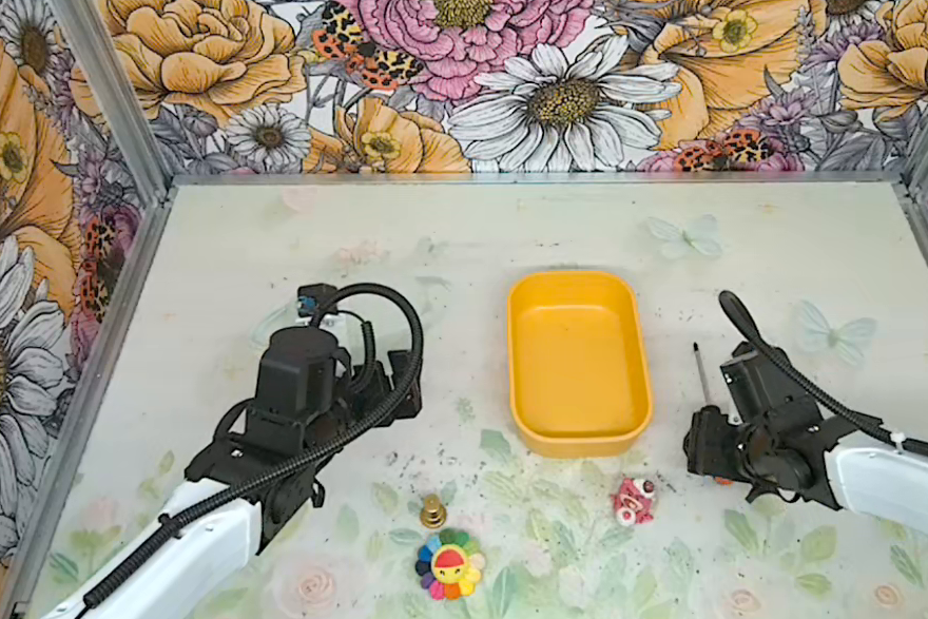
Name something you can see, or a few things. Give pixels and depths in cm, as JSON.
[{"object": "rainbow flower toy", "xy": [449, 562], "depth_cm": 85.1}, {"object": "pink red small toy", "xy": [632, 500], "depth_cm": 86.4}]
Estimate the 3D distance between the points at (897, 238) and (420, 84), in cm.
73.9
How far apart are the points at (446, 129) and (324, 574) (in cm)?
64.8
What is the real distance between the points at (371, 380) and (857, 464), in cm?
40.9
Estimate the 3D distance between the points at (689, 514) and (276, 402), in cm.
49.9
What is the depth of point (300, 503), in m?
0.64
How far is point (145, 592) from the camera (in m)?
0.49
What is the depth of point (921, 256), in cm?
116.0
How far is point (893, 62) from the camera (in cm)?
112.7
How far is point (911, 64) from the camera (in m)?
1.12
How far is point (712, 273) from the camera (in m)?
1.13
